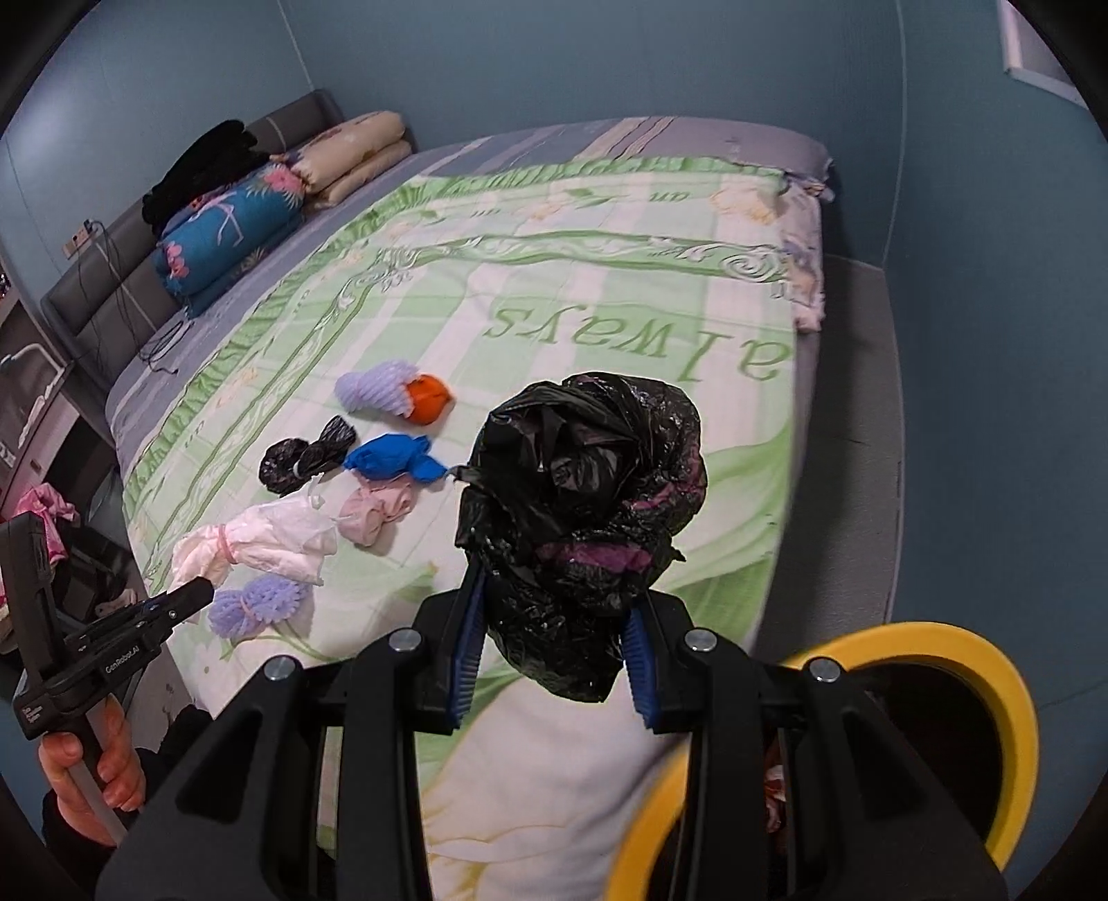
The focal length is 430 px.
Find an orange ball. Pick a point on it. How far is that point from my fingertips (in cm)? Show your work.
Where the fingertips would meet: pixel (556, 568), depth: about 12.9 cm
Orange ball: pixel (428, 398), depth: about 41.1 cm
Forward = object depth - fingertip depth = 41.1 - 12.9 = 28.2 cm
Right of the fingertips: about -12.6 cm
Down from the fingertips: about -8.8 cm
Distance = sqrt(forward^2 + right^2 + down^2) = sqrt(28.2^2 + (-12.6)^2 + (-8.8)^2) = 32.1 cm
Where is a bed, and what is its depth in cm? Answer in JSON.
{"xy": [623, 229], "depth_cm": 55.9}
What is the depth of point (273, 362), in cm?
63.4
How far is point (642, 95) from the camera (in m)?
1.084
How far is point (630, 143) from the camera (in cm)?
92.3
